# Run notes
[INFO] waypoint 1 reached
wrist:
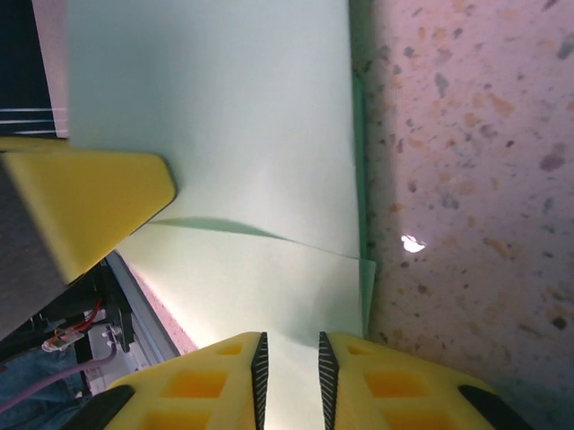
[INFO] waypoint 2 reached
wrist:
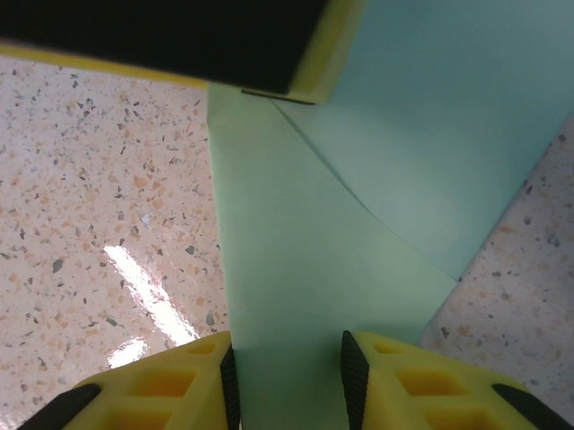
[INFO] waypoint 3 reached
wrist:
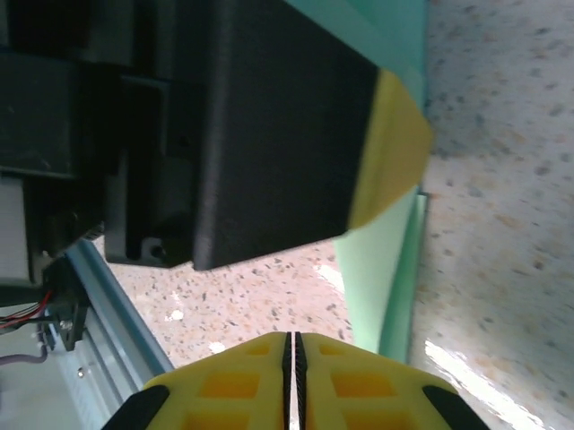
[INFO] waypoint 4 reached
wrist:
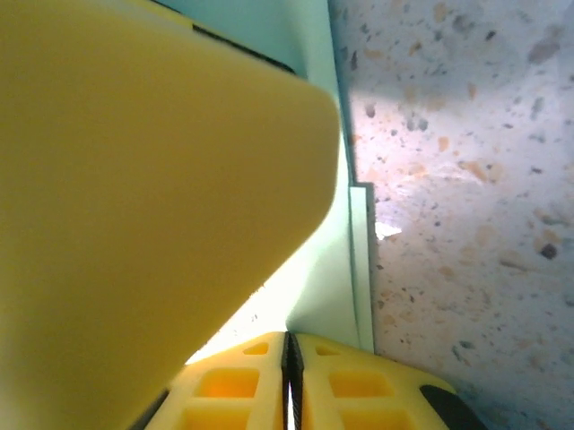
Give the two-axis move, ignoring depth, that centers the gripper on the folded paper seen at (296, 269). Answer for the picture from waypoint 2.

Right by 1mm, up by 10mm

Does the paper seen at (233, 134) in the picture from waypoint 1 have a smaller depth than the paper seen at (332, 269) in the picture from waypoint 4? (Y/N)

N

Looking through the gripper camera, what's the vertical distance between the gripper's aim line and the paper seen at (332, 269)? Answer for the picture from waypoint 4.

Up by 26mm

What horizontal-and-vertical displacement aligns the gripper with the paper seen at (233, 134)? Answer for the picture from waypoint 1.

Left by 18mm, up by 48mm

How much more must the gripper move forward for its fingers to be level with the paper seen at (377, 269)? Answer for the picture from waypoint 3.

47mm

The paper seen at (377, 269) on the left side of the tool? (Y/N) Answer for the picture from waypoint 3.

N

